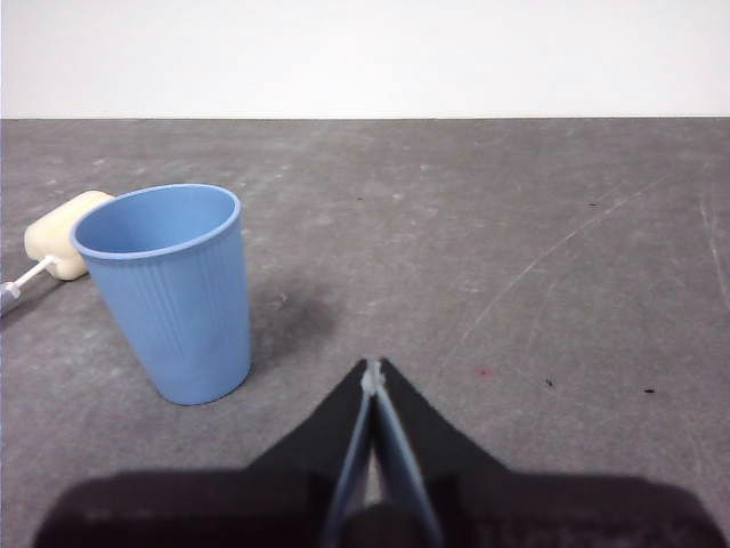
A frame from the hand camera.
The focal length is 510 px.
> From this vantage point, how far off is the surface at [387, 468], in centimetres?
10.6 cm.
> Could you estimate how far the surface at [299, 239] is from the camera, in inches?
18.0 in.
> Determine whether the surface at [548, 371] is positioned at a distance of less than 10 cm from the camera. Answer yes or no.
No.
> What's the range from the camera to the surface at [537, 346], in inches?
12.5 in.
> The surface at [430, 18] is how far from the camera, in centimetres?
65.9 cm.
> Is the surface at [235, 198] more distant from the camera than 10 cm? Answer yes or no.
Yes.
